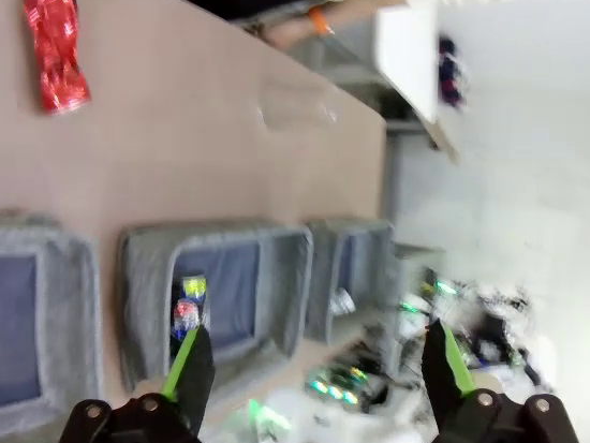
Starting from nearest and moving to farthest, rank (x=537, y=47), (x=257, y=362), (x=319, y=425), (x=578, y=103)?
(x=257, y=362) → (x=319, y=425) → (x=537, y=47) → (x=578, y=103)

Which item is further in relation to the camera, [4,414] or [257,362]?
[257,362]

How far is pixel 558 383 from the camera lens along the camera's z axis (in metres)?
2.64

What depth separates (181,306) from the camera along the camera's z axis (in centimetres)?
43.4

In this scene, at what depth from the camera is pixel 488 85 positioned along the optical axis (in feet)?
9.67

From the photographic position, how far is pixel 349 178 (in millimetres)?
871

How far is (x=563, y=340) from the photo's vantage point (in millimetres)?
2648

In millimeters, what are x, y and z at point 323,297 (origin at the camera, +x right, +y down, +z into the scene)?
(50, 134, 678)

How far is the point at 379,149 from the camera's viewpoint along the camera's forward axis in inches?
39.44

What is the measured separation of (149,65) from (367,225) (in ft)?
1.72

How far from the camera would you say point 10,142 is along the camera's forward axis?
0.28m

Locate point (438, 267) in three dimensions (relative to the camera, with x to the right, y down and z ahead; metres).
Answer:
(0.991, 0.314, 2.558)

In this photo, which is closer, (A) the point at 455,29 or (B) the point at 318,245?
(B) the point at 318,245

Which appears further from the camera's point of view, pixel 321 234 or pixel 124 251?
pixel 321 234

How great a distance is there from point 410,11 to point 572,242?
2537 mm

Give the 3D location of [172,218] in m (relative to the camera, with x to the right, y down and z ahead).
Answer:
(-0.153, -0.005, 0.469)

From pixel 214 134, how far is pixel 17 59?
0.927ft

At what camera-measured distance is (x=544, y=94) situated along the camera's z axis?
2711 mm

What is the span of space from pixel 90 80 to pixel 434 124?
2.07 m

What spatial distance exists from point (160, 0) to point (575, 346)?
11.860ft

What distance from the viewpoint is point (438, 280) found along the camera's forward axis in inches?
91.17

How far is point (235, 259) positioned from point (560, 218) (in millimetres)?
3122

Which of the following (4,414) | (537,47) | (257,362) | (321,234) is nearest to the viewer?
(4,414)
